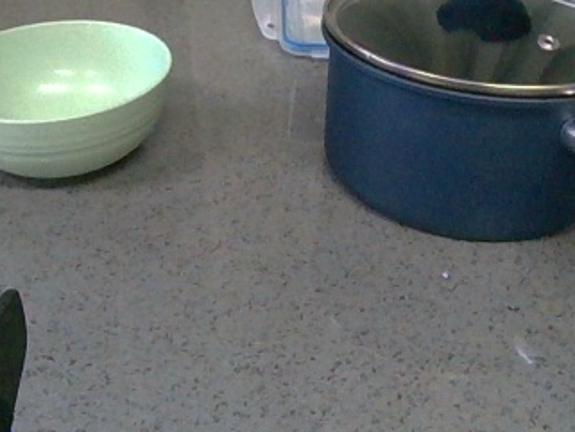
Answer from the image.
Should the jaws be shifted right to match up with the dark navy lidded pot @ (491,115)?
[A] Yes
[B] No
A
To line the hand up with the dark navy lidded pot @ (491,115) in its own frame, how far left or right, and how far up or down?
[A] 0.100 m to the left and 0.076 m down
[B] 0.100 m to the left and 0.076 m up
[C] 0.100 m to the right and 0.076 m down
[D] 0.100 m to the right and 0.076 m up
C
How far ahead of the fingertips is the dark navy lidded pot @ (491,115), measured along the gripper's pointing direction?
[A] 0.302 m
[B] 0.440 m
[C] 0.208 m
C
